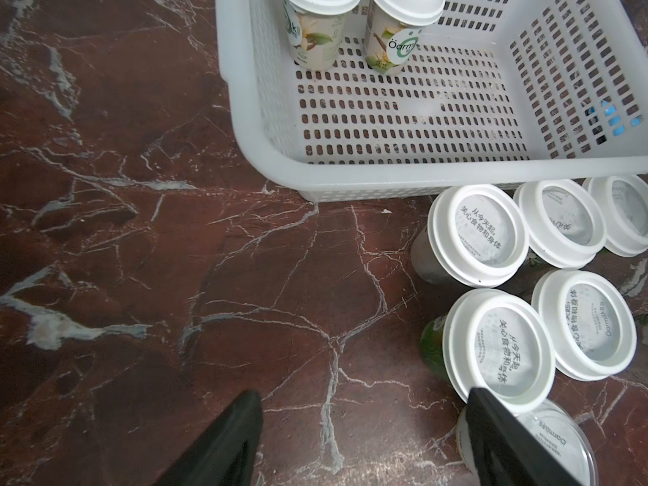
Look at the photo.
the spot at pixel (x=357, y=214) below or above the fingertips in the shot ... above
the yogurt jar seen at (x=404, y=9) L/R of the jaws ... right
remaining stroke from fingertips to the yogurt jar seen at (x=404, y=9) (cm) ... 23.0
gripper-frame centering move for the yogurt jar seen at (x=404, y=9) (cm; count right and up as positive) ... (3.5, 14.1)
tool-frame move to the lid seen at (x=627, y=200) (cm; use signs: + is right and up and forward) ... (23.8, 0.2, 18.0)
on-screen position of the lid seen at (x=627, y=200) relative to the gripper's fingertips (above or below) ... above
